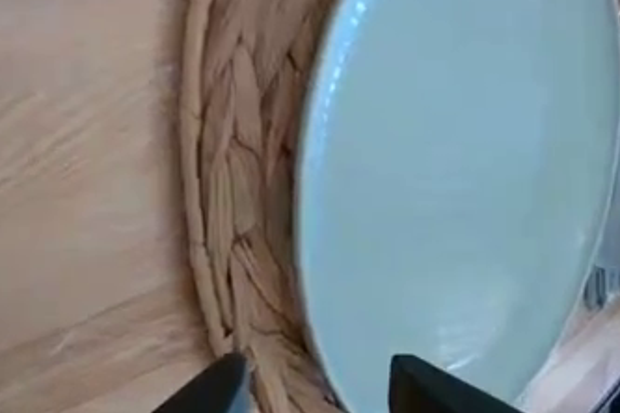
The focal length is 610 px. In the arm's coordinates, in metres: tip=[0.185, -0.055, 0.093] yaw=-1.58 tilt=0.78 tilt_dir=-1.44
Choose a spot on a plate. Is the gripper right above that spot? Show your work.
Plate: pixel (455, 183)
Going straight down, the gripper lands at: (73, 285)
Gap right in the image ≈ 0.187 m
Gap up in the image ≈ 0.019 m
Image right, in the arm's axes = (cos(yaw), sin(yaw)) = (cos(-1.58), sin(-1.58)) = (-0.009, -1.000)
Image up, in the arm's axes = (-sin(yaw), cos(yaw)) = (1.000, -0.009)
Move = gap right × image right + gap up × image up = 0.187 × (-0.009, -1.000) + 0.019 × (1.000, -0.009) = (0.017, -0.187) m
New position = tip + move = (0.185, -0.055) + (0.017, -0.187) = (0.202, -0.242) m
Distance to move = √(0.017² + (-0.187)²) = 0.188 m
Lined up (within 0.02 m)? 0.188 ≥ 0.02, so no
